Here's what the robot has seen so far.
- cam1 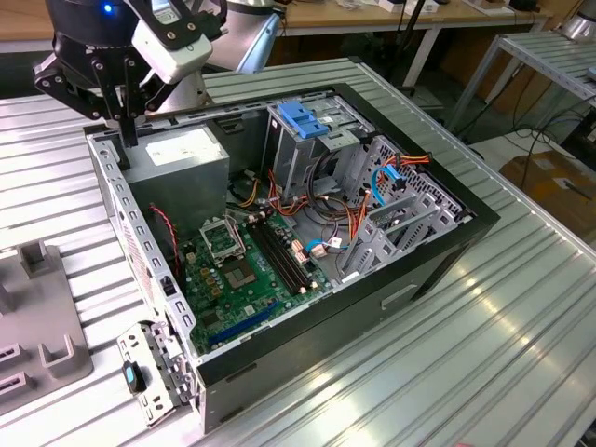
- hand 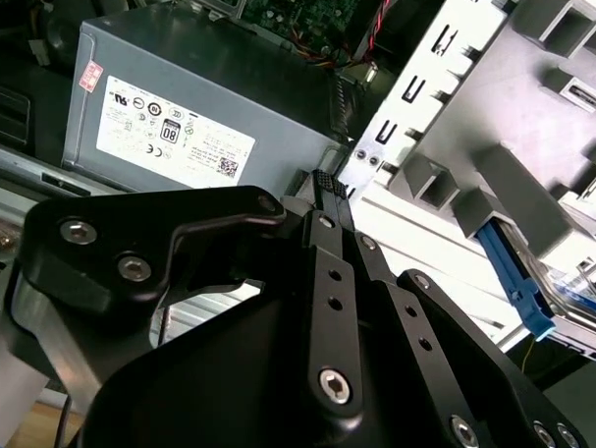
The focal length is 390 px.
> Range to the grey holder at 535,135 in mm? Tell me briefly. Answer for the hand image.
346mm.
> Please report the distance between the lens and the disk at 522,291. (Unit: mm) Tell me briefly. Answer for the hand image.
Estimated at 287mm.
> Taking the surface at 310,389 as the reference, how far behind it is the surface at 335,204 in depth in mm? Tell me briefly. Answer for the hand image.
84mm behind.
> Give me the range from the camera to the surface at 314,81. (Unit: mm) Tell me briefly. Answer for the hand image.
Roughly 273mm from the viewpoint.
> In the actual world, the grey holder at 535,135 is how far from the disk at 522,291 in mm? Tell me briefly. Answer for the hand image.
I'd say 150mm.
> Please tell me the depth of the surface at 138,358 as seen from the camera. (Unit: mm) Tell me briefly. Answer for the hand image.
It's 63mm away.
